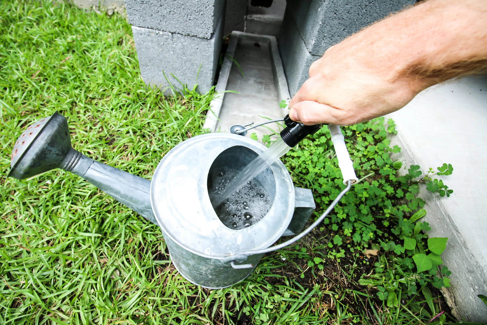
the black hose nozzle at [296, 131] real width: 4 cm
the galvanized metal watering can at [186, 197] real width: 20 cm
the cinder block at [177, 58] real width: 22 cm
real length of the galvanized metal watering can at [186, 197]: 46 cm
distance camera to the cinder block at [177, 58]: 80 cm
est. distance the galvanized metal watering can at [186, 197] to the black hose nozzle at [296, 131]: 18 cm
